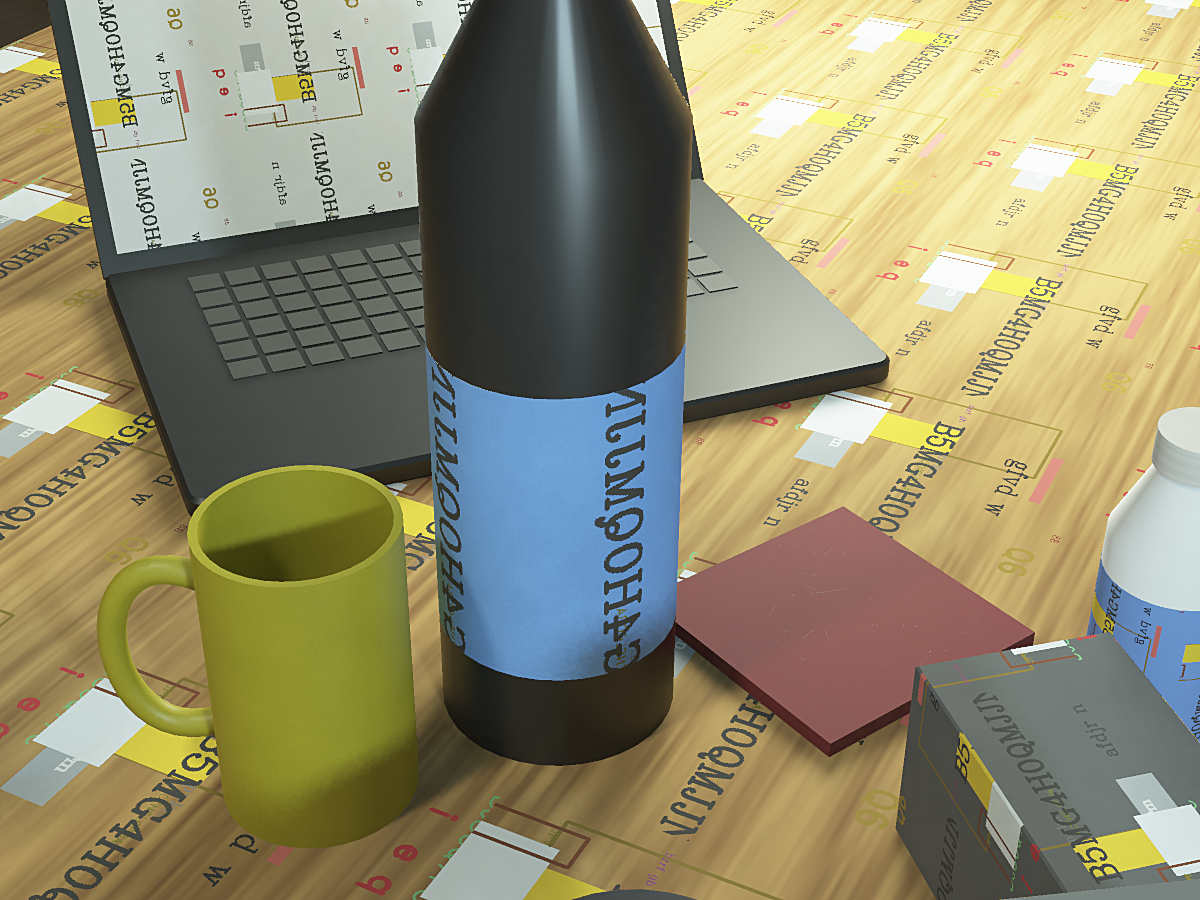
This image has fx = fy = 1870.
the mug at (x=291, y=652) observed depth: 0.596 metres
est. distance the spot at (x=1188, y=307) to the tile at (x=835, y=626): 0.353 metres
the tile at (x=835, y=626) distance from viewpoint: 0.737 metres
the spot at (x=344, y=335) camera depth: 0.920 metres
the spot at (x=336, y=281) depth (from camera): 0.968 metres
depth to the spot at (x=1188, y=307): 0.977 metres
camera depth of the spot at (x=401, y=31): 1.026 metres
